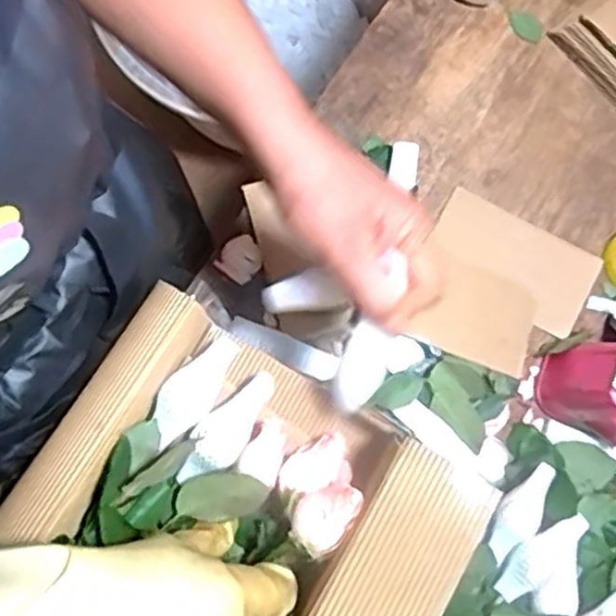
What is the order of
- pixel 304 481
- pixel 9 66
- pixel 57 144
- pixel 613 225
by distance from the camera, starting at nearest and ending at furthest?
1. pixel 9 66
2. pixel 57 144
3. pixel 304 481
4. pixel 613 225

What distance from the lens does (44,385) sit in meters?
0.428

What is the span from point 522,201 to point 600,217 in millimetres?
67

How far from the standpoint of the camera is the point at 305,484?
44.0 centimetres

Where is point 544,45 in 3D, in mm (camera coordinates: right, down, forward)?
(213, -236, 644)

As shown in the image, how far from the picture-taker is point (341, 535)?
40.5 centimetres

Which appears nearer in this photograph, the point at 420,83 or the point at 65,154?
the point at 65,154

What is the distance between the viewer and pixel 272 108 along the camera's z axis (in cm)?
38.3

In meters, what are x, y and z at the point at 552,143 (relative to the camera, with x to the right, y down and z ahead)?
(0.214, -0.144, 0.628)

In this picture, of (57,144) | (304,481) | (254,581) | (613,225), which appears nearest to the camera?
(57,144)

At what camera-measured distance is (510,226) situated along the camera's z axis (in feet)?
1.998

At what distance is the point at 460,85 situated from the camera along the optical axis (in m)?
0.629

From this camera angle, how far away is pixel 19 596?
1.105 feet

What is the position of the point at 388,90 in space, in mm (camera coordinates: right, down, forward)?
(70, -191, 628)

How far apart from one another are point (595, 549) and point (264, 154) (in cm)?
40.4

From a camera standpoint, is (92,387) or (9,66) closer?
(9,66)

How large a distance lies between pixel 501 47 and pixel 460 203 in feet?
0.492

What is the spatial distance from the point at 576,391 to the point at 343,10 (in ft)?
3.814

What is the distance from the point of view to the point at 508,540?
0.539 metres

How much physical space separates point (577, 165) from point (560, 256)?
0.085m

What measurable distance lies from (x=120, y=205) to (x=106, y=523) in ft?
0.625

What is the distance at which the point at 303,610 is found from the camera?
398 millimetres
